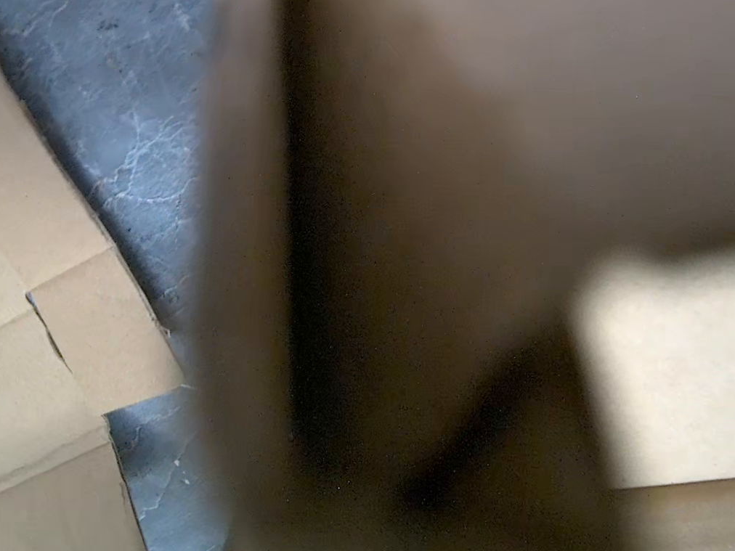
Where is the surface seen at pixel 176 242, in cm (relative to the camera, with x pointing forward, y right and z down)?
(15.9, -6.6, -1.1)

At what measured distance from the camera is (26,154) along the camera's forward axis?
14.1cm

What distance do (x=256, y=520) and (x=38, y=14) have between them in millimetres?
142

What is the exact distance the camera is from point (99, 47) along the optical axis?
0.431 ft

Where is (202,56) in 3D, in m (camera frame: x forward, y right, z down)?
(0.136, -0.050, -0.062)

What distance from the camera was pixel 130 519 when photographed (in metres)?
0.182

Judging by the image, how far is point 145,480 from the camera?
0.200 m

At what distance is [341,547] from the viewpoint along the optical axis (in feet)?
0.260

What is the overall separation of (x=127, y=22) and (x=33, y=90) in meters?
0.038

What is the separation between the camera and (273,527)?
78mm

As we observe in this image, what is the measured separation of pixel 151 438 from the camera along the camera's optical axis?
192 mm

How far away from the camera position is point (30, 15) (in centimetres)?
12.5

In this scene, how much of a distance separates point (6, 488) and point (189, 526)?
0.078 metres

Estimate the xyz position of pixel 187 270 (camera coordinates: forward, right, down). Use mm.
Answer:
(163, -64, -2)

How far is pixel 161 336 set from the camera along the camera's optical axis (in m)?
0.157

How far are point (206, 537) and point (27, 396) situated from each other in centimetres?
9.4
